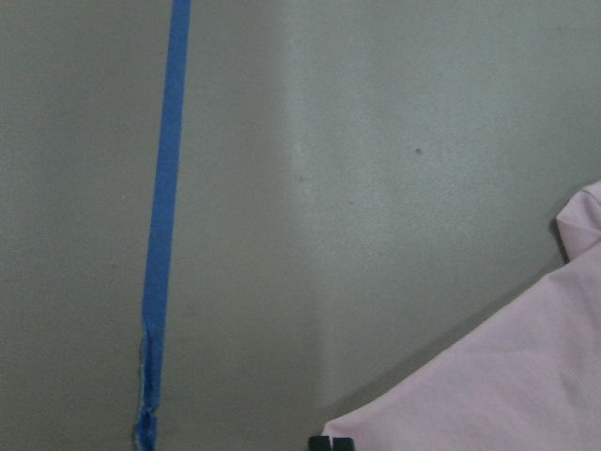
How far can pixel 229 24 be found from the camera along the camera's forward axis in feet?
0.769

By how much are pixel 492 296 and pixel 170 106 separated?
17.6 centimetres

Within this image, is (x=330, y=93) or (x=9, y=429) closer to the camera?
(x=9, y=429)

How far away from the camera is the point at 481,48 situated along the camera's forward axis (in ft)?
0.803

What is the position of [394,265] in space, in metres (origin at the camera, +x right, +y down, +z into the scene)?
(0.042, 0.017, 0.198)

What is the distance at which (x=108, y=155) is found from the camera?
0.666ft

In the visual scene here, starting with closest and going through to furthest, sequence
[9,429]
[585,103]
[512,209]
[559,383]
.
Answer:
[9,429], [559,383], [512,209], [585,103]

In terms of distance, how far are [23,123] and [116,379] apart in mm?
127

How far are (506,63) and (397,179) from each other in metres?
0.101

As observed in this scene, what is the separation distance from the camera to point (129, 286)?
18.4 cm

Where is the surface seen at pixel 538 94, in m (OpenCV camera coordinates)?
(0.130, -0.073, 0.238)

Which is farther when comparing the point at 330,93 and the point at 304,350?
the point at 330,93

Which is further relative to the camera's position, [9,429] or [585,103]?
[585,103]

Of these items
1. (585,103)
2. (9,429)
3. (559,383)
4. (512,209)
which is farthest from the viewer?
(585,103)

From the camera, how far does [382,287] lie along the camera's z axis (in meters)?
0.194

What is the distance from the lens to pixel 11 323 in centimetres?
17.5

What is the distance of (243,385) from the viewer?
175 mm

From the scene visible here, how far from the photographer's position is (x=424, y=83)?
0.765ft

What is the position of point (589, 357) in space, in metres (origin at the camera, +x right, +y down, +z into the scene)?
(0.127, 0.057, 0.191)

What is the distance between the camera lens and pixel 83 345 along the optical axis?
0.175 meters

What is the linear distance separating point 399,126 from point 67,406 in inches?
7.58

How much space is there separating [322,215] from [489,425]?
112 millimetres

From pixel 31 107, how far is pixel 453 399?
23.2 centimetres
